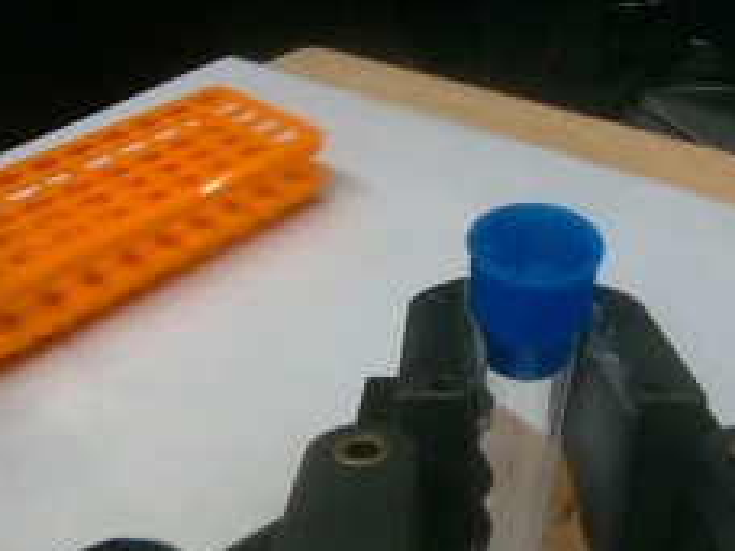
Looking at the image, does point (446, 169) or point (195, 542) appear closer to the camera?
point (195, 542)

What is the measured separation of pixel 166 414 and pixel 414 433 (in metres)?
0.282

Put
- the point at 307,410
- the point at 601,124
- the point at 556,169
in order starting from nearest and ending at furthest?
the point at 307,410 < the point at 556,169 < the point at 601,124

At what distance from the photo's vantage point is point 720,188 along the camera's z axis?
1.478ft

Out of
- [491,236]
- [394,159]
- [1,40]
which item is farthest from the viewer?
[1,40]

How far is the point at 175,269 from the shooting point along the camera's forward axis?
42.5 cm

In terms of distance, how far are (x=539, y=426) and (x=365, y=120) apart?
487 mm

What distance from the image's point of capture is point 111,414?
339 millimetres

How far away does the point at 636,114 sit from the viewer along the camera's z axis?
1.860 metres

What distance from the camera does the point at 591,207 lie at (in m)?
0.418

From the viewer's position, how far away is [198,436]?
1.048 ft

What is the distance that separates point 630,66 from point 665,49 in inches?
8.44

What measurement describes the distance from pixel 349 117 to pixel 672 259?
28.5 centimetres

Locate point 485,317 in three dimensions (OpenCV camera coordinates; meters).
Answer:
(0.013, 0.005, 0.078)

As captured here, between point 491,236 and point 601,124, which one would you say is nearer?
point 491,236

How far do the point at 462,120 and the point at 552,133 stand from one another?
0.077m

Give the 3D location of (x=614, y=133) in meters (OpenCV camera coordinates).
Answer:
(0.192, -0.110, 0.531)

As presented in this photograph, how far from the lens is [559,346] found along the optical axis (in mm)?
78

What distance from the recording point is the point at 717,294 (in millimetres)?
342

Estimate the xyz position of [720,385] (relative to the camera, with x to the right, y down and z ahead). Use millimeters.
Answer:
(158, 49, 296)

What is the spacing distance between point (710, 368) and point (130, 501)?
25.9cm

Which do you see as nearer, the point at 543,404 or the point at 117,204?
the point at 543,404

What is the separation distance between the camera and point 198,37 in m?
1.412
